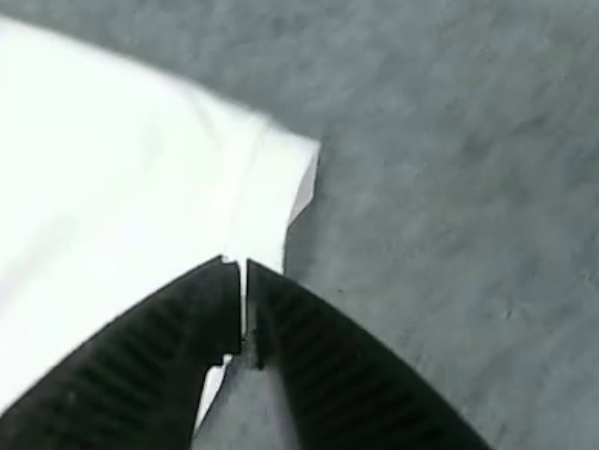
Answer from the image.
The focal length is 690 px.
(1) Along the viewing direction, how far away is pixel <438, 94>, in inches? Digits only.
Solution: 10.4
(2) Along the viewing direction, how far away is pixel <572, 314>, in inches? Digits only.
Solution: 11.4
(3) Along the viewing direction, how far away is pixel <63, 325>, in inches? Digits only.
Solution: 9.5
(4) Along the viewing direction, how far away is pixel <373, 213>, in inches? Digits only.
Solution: 10.4
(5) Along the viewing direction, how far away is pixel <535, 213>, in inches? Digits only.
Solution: 11.0
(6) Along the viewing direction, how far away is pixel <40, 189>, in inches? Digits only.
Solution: 9.2
